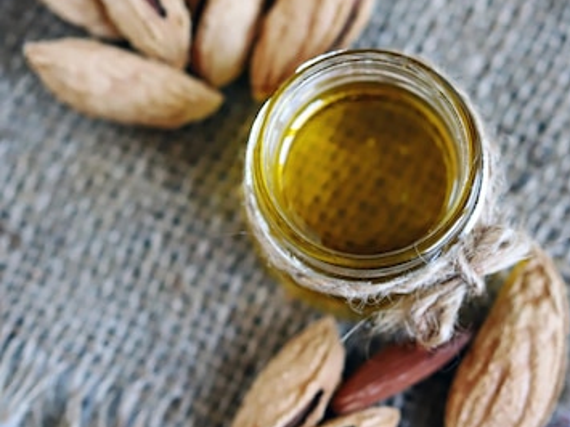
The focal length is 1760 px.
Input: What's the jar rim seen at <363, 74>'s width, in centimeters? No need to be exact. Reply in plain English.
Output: 4 cm
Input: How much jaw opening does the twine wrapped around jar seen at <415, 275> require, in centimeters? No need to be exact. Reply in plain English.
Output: Just about 4 cm.
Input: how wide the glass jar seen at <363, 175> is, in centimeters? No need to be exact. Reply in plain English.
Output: Probably around 4 cm.
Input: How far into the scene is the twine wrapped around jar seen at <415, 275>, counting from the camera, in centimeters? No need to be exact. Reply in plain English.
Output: I'd say 28 cm.
